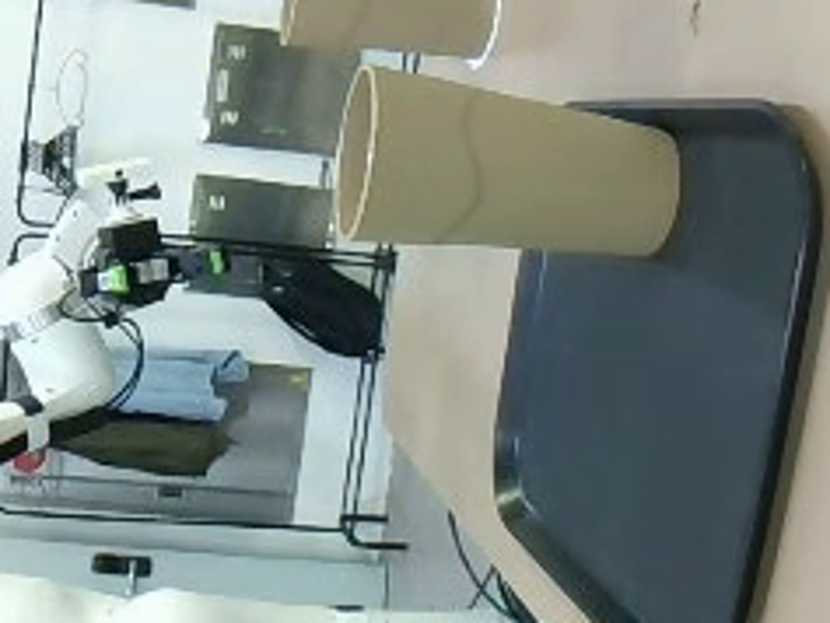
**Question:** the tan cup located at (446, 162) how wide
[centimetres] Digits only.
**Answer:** 7.0

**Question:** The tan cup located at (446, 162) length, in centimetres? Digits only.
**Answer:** 16.7

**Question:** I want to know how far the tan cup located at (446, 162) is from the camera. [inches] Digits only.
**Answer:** 22.2

